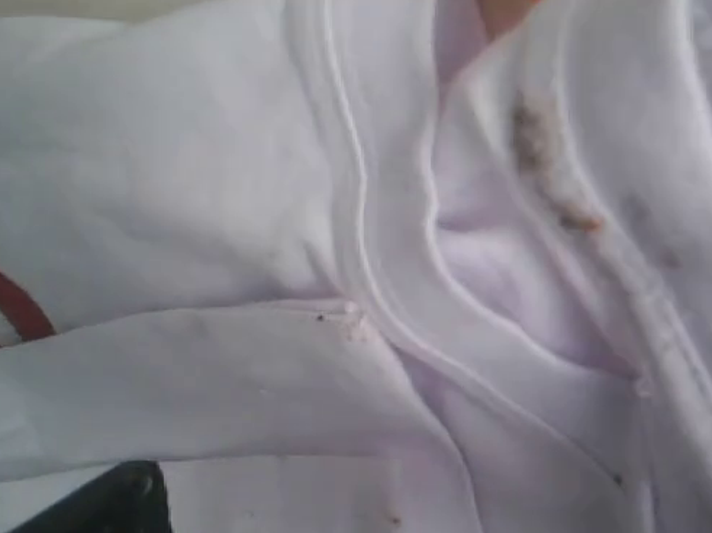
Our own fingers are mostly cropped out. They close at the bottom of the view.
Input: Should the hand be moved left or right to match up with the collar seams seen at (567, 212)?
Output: right
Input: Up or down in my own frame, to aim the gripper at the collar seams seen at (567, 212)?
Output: up
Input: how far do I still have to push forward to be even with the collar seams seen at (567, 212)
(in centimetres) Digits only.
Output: 0.5
